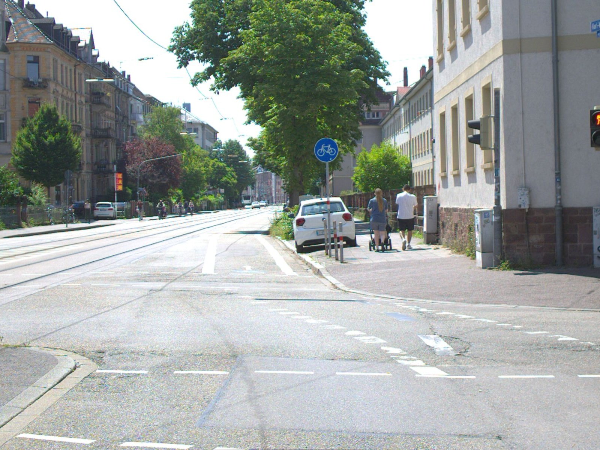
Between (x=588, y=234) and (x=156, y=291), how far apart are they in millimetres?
7722

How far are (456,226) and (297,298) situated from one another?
499 inches

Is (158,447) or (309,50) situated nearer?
(158,447)

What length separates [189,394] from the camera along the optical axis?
399 inches

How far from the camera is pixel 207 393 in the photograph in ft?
33.3

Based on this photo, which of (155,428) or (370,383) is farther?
(370,383)

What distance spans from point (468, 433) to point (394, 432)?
493 mm

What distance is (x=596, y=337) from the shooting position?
13.9 metres

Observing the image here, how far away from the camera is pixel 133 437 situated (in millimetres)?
8461

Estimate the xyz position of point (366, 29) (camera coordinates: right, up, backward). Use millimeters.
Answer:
(3283, 9533, -62995)

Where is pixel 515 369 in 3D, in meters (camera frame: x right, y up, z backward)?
(1.99, -1.32, -11.87)

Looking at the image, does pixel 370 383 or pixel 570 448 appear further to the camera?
pixel 370 383

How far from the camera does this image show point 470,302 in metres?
19.6

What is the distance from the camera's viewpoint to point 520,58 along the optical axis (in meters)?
23.2

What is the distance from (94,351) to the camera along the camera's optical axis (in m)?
12.4

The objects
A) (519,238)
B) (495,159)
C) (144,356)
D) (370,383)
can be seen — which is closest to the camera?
(370,383)

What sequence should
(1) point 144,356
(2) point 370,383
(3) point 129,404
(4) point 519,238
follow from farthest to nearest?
1. (4) point 519,238
2. (1) point 144,356
3. (2) point 370,383
4. (3) point 129,404

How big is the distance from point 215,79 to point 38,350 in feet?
175

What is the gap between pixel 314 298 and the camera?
20.1 meters

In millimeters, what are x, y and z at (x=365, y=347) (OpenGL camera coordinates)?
(669, -1240, -13148)

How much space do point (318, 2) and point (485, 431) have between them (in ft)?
148

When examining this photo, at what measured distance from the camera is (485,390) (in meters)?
10.5

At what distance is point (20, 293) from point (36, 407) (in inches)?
462
